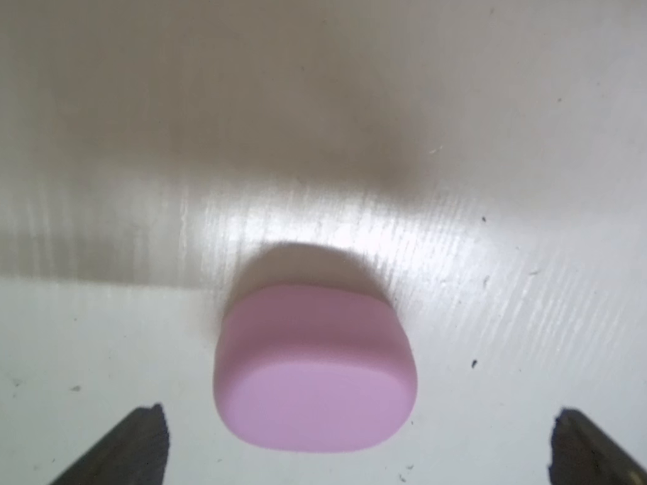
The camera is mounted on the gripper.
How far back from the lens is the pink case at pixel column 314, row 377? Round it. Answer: Around 11 centimetres.
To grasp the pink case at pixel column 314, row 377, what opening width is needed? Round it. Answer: Around 5 centimetres.
